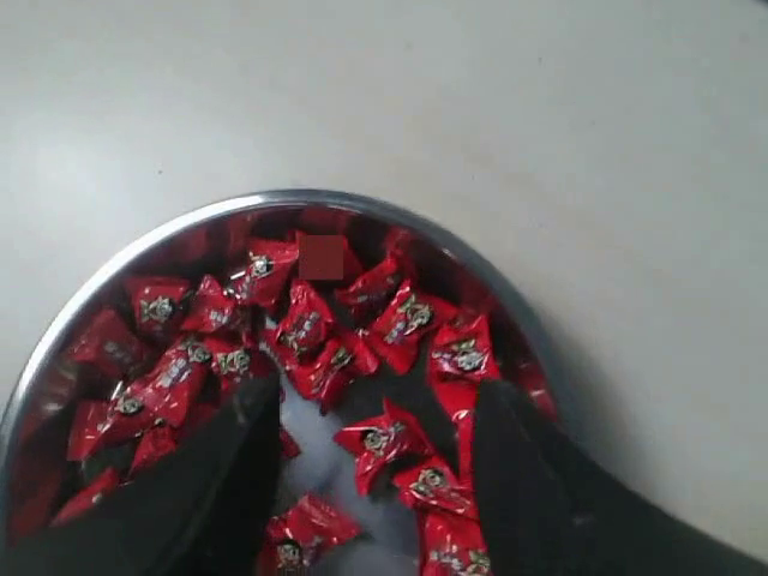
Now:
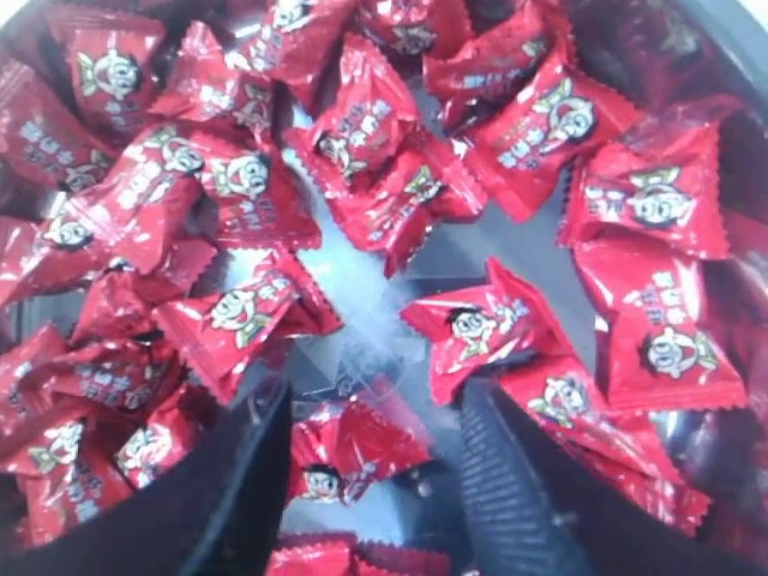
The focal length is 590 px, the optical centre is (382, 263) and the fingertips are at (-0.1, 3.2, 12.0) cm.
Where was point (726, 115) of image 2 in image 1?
[490, 309]
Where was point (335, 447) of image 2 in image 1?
[296, 526]
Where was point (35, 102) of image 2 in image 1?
[113, 329]
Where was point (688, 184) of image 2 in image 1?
[479, 347]
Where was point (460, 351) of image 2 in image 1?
[370, 458]
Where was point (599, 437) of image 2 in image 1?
[450, 501]
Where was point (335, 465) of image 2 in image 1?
[297, 538]
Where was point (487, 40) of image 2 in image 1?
[370, 275]
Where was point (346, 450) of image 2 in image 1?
[304, 528]
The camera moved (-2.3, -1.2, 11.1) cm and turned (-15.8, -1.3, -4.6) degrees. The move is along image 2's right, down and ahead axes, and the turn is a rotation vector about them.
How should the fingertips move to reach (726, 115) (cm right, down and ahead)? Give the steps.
Match in image 1: (490, 309)
Lens distortion: small
Without the rotation = (490, 309) rotated by (15.8, 1.3, 4.6) degrees = (508, 154)
Shift in x = 508 - 726 = -218 px
Pixels from centre = 508 - 382 = 126 px
Depth = (focal length × move right - pixels from centre × move ahead) / shift = (590 × (-2.3) - 126 × 11.1) / (-218) = (-1357 - 1398.6) / (-218) = -2755.6 / (-218) = 12.6 cm
Right of the camera = (x - centre x) × depth / focal length = (726 - 382) × 12.6 / 590 = 7.3 cm
Down from the camera = (y - centre y) × depth / focal length = (115 - 263) × 12.6 / 590 = -3.2 cm
From the fingertips = (right, down, depth) - fingertips = (7.3, -3.2, 12.6) - (-0.1, 3.2, 12.0) = (7.4, -6.4, 0.6) cm
Is that point where the fingertips would close? no
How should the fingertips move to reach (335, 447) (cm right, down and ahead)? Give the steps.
Match in image 1: (296, 526)
Lens distortion: small
Without the rotation = (296, 526) rotated by (15.8, 1.3, 4.6) degrees = (303, 342)
Shift in y = 342 - 447 = -105 px
Pixels from centre = 342 - 263 = 79 px
Depth = (focal length × move down - pixels from centre × move ahead) / shift = (590 × (-1.2) - 79 × 11.1) / (-105) = (-708 - 876.9) / (-105) = -1584.9 / (-105) = 15.1 cm
Right of the camera = (x - centre x) × depth / focal length = (335 - 382) × 15.1 / 590 = -1.2 cm
Down from the camera = (y - centre y) × depth / focal length = (447 - 263) × 15.1 / 590 = 4.7 cm
From the fingertips = (right, down, depth) - fingertips = (-1.2, 4.7, 15.1) - (-0.1, 3.2, 12.0) = (-1.1, 1.5, 3.1) cm
Is that point where the fingertips would close? no
